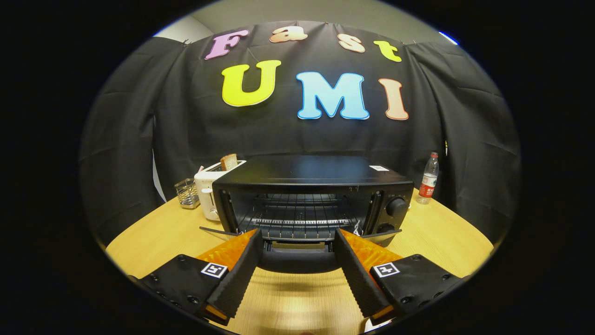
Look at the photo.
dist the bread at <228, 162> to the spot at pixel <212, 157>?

11.6 inches

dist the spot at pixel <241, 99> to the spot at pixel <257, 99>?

3.5 inches

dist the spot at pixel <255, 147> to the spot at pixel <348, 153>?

17.9 inches

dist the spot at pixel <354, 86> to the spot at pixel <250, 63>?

23.3 inches

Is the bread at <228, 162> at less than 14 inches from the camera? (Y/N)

N

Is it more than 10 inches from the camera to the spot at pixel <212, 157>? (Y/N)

Y

